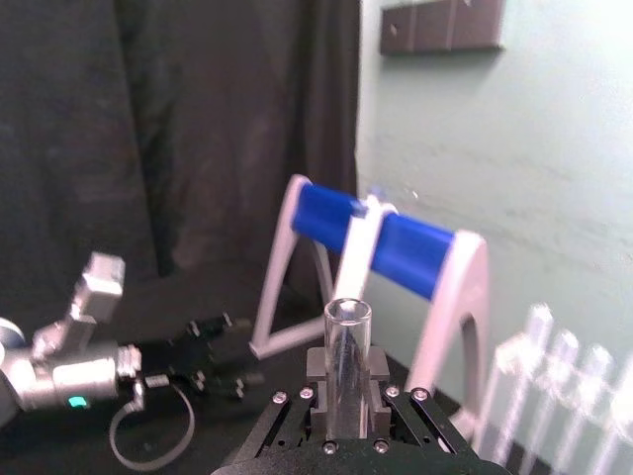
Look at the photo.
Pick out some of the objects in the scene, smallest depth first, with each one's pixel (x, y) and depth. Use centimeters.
- clear plastic tube: [596, 367]; 28.7 cm
- clear plastic tube: [565, 348]; 30.4 cm
- clear plastic tube: [538, 328]; 31.8 cm
- white test tube rack: [568, 417]; 71.3 cm
- black curtain: [166, 137]; 75.6 cm

